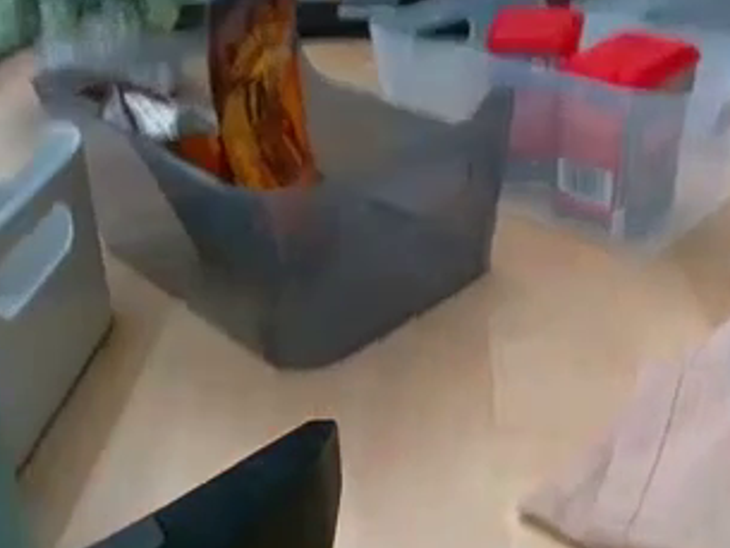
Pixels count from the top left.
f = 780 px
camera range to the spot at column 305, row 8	74 centimeters
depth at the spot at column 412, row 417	29 centimeters
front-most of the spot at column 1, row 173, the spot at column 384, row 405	The spot at column 384, row 405
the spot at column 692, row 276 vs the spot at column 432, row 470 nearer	The spot at column 432, row 470
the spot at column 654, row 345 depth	31 centimeters
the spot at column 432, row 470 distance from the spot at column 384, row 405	4 centimeters
